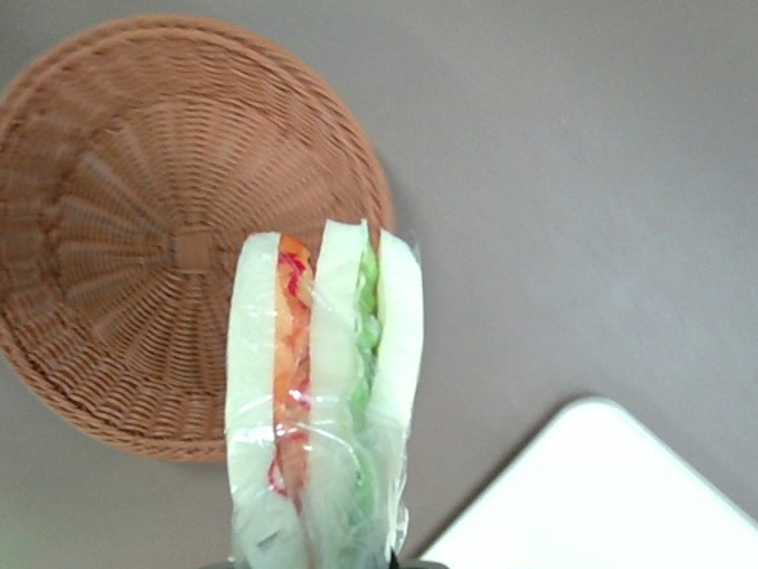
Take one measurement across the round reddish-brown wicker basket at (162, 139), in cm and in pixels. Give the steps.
Physical size ~ 28.4 cm
Opposite edges: (32, 388), (279, 47)
Size in the image = sqrt((279 - 32)**2 + (388 - 47)**2) = 421 px
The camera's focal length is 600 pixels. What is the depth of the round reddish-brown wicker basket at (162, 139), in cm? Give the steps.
Depth = focal length * physical size / size in the image = 600 * 28.4 / 421 = 40.5 cm
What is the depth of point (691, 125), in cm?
41.6
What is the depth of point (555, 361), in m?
0.45
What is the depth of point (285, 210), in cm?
43.0
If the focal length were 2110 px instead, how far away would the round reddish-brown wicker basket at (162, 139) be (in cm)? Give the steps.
Depth = focal length * physical size / size in the image = 2110 * 28.4 / 421 = 142.3 cm
